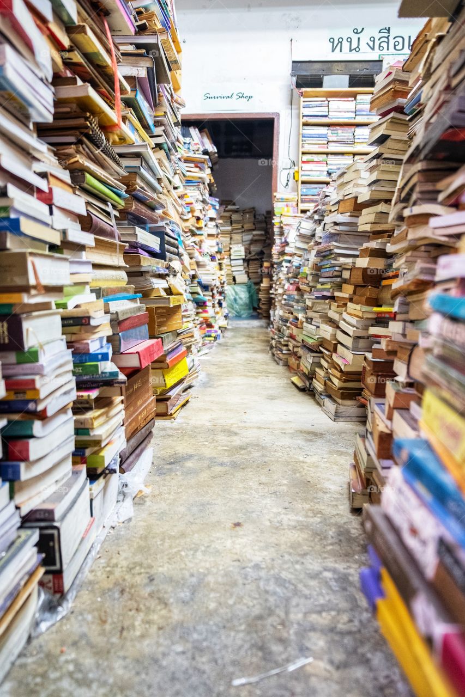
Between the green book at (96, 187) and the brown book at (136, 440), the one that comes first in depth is the green book.
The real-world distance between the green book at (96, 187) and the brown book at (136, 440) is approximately 0.71m.
